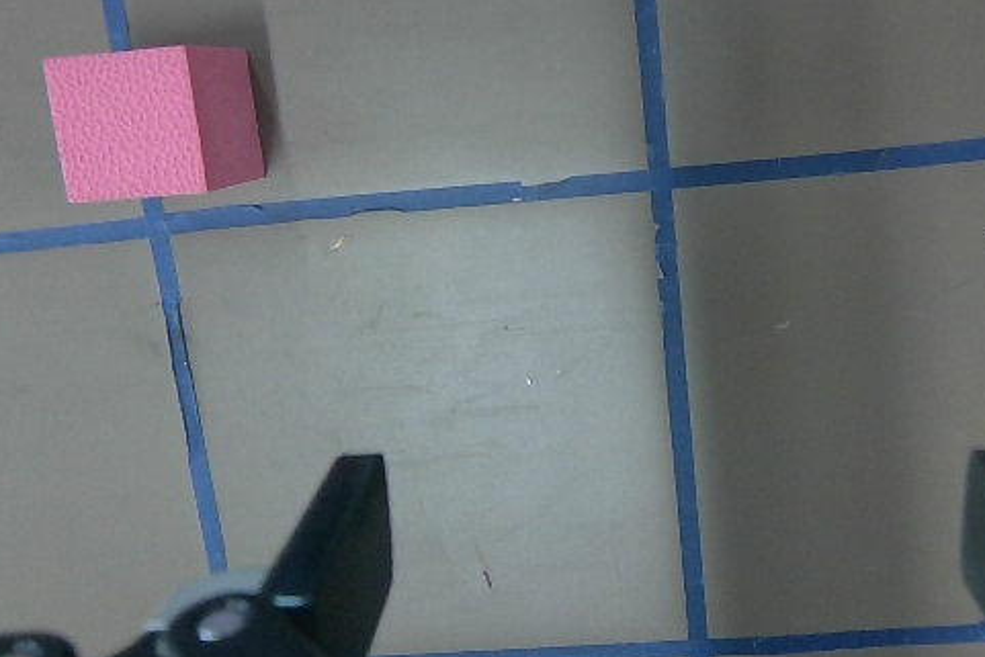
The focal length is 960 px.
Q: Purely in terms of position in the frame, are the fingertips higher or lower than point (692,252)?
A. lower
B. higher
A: A
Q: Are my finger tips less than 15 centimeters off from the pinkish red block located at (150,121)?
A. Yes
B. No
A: B
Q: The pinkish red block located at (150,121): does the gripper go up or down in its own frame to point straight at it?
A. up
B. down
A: A
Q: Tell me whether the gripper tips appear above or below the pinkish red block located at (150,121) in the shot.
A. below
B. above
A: A
